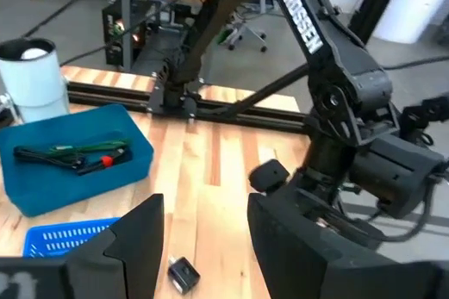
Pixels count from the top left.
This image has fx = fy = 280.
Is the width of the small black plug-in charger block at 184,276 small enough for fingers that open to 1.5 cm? no
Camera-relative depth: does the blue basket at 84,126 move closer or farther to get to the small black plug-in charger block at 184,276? closer
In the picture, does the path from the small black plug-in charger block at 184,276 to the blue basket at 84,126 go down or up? up
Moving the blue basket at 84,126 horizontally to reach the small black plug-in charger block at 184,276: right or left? right
